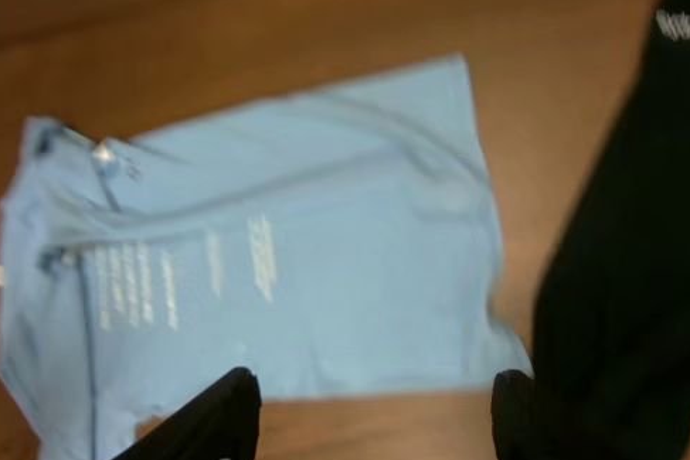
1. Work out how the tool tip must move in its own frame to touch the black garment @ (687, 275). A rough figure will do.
Right by 28 centimeters, down by 14 centimeters, forward by 28 centimeters.
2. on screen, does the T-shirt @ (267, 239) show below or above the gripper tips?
Above.
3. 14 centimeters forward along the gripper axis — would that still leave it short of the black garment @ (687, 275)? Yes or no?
Yes.
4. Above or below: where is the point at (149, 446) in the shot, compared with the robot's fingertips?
Below.
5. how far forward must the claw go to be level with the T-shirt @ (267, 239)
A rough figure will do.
39 centimeters.
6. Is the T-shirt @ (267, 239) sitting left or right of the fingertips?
Left.
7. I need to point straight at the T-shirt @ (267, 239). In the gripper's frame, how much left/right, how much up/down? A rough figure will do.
Left by 12 centimeters, down by 16 centimeters.
